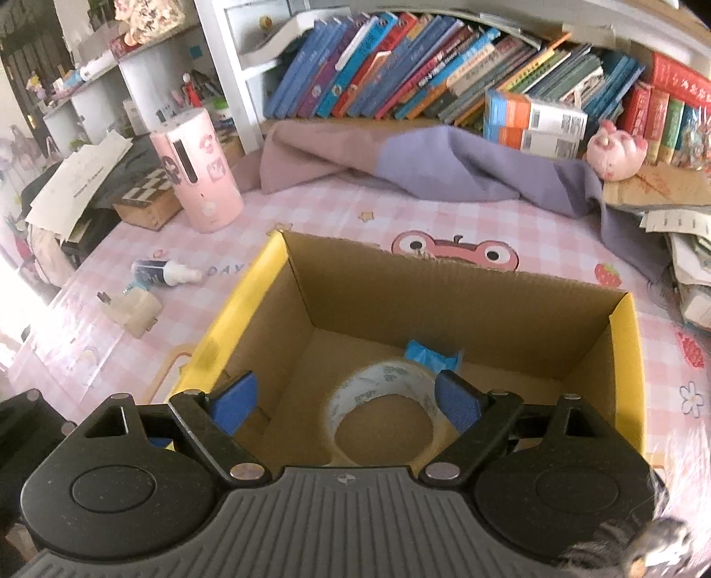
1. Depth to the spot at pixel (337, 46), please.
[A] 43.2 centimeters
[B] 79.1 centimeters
A
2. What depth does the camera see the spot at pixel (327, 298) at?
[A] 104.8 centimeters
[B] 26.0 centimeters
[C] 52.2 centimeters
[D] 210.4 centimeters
B
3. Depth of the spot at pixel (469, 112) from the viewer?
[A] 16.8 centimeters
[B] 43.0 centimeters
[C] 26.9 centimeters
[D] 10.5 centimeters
B
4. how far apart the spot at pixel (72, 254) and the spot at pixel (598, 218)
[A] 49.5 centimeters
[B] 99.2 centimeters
B
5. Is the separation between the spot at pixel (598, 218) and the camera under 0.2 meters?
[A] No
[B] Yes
A
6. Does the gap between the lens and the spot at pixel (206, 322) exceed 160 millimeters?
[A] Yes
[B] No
A
